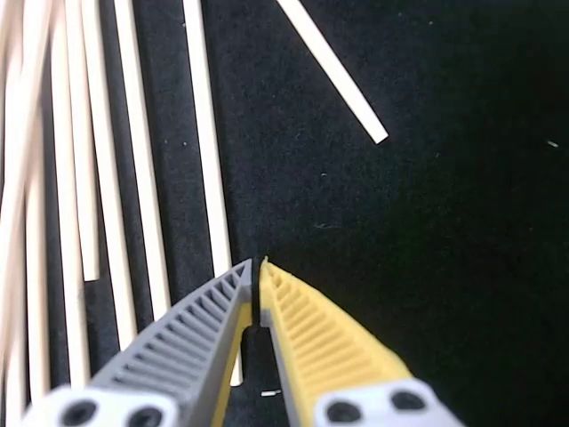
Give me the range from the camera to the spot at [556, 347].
5.2 inches
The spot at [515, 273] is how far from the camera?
5.3 inches
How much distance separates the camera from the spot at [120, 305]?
5.7 inches
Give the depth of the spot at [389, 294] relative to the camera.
5.4 inches
